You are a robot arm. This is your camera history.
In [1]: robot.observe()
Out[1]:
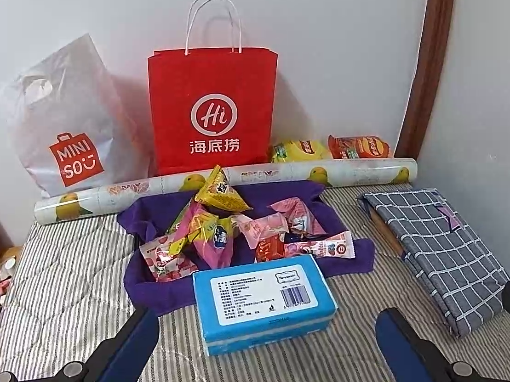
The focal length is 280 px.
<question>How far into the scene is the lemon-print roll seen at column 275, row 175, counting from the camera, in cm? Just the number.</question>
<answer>54.0</answer>
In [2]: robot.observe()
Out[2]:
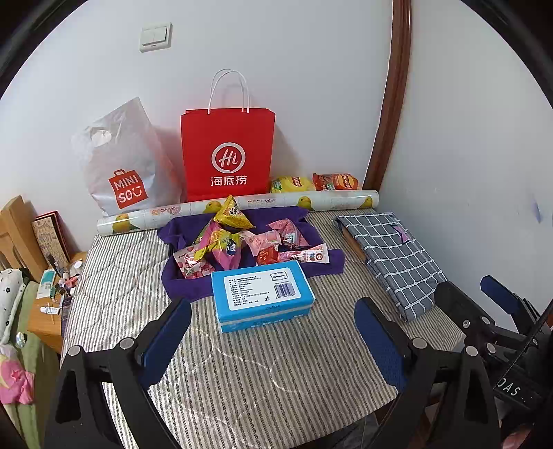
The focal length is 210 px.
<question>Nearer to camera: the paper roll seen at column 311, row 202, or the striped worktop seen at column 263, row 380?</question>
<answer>striped worktop</answer>
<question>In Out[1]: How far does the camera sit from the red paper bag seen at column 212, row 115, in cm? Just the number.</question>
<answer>47.4</answer>
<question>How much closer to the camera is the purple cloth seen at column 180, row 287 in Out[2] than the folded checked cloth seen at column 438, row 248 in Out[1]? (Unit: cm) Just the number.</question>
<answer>11.6</answer>
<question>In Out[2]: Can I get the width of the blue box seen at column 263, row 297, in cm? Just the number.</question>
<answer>9.9</answer>
